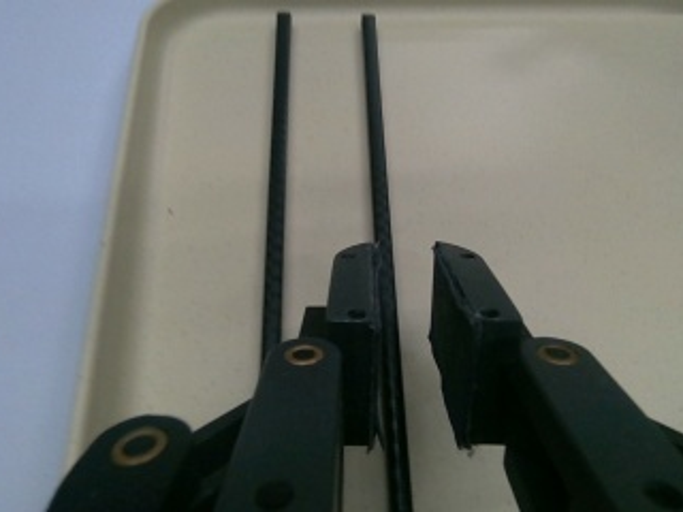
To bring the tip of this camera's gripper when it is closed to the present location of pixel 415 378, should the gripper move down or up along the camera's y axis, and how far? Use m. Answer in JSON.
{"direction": "down", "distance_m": 0.019}

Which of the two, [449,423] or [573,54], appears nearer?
[449,423]

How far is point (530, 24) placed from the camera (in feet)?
0.701

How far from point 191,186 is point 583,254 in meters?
0.123

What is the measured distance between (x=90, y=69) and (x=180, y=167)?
69mm

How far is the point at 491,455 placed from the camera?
10.7 centimetres

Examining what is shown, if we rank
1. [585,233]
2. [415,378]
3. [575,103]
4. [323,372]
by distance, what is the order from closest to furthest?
[323,372], [415,378], [585,233], [575,103]

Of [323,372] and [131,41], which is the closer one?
[323,372]

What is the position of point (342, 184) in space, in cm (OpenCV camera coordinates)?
(0.0, -2.3, 15.0)

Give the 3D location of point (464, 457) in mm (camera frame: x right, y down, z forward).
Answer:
(29, 48, 108)

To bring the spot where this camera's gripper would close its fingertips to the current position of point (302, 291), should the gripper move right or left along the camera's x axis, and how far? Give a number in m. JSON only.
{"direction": "left", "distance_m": 0.024}

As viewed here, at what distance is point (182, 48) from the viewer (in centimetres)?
18.6

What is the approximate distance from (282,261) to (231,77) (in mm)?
88

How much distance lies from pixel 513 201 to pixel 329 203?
0.198ft

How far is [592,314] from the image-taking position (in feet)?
0.420

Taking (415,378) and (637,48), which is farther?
(637,48)

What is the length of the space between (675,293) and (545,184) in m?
0.052

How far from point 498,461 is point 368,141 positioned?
0.108 meters

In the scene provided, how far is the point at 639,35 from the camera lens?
0.216 metres

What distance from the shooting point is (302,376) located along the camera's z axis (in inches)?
2.51

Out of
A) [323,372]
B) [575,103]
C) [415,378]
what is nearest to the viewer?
[323,372]

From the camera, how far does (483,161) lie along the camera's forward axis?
16.1 cm

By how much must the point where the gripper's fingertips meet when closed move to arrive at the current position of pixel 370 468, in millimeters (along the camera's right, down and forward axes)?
(-7, 36, -18)

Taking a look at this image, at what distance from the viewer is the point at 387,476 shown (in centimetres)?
10.0

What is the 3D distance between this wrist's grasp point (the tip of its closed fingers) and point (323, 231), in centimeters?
3.5

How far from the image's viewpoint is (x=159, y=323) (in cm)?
12.1

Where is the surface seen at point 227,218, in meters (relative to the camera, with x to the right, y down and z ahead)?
(-0.034, -0.011, 0.140)
